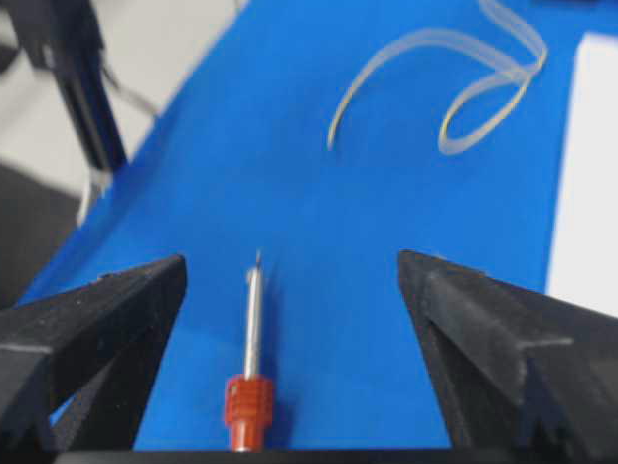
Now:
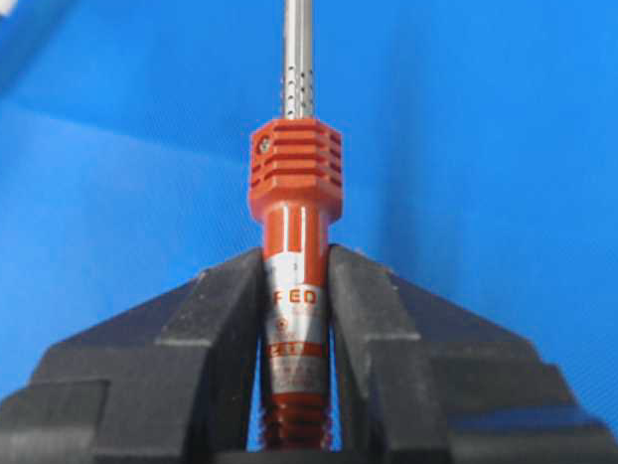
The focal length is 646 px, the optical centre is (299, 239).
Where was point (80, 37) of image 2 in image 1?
[119, 249]
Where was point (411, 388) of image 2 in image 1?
on the gripper
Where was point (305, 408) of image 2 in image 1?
out of view
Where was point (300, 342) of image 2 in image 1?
out of view
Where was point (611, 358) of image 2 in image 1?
out of view
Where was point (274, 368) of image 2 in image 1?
out of view
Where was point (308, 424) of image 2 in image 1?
out of view
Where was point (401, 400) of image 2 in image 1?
on the gripper
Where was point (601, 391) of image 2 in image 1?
out of view
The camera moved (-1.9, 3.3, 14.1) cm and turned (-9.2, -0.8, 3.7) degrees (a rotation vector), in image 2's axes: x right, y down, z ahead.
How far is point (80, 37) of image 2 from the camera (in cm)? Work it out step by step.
Match in image 1: (119, 249)
Lens distortion: small
Without the rotation = (119, 249) rotated by (9.2, 0.8, -3.7) degrees = (125, 156)
Parallax in y = 156 - 37 = 119 px
Pixels from centre = 156 - 239 = -83 px
Depth = (focal length * move down - pixels from centre * move ahead) / parallax = (646 * 3.3 - (-83) * 14.1) / 119 = (2131.8 - (-1170.3)) / 119 = 3302.1 / 119 = 27.7 cm
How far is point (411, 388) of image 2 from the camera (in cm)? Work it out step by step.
Match in image 1: it moves with the camera, so can't triangulate
Estimated depth ≈ 7.6 cm
